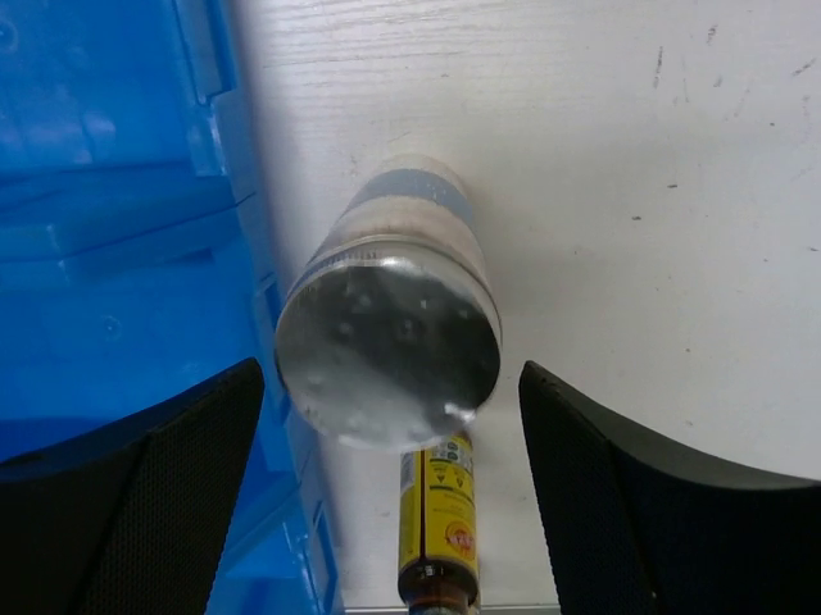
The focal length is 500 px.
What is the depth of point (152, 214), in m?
0.180
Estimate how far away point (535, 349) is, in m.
0.290
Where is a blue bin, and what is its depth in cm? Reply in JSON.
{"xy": [137, 281], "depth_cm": 28.1}
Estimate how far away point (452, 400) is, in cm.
12.6
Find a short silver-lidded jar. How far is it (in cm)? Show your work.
Pixel: (389, 329)
Edges: (276, 337), (487, 282)
Apparent size = sqrt((487 - 276)^2 + (337 - 282)^2) = 218 px
Real size ≈ 5.4 cm
Distance = focal length * real size / apparent size = 500 * 5.4 / 218 = 12.4 cm
